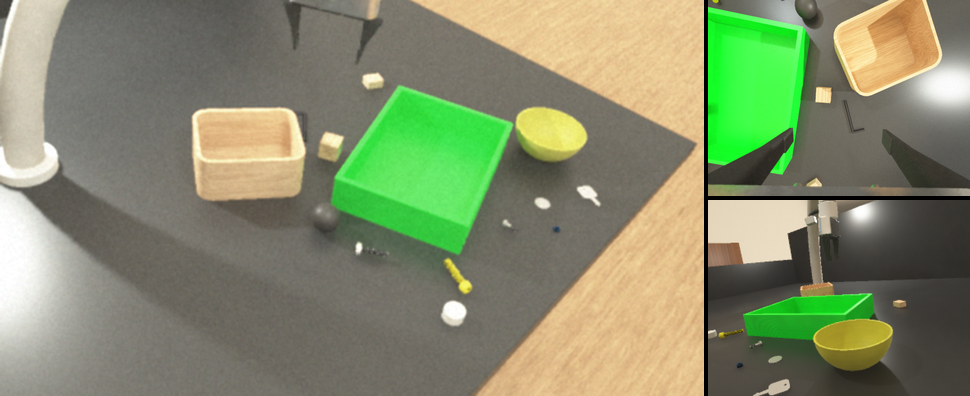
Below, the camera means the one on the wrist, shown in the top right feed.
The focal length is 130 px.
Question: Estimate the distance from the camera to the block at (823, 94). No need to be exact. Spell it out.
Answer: twenty-seven centimetres

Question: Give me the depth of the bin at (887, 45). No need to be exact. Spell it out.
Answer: twenty-eight centimetres

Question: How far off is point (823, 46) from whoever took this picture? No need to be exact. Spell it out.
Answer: twenty-nine centimetres

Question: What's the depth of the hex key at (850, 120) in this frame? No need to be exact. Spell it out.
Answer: thirty-one centimetres

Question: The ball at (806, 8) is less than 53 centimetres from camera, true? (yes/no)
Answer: yes

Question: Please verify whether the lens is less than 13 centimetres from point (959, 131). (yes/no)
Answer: no

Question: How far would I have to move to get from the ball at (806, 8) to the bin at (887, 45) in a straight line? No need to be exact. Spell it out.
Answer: eighteen centimetres

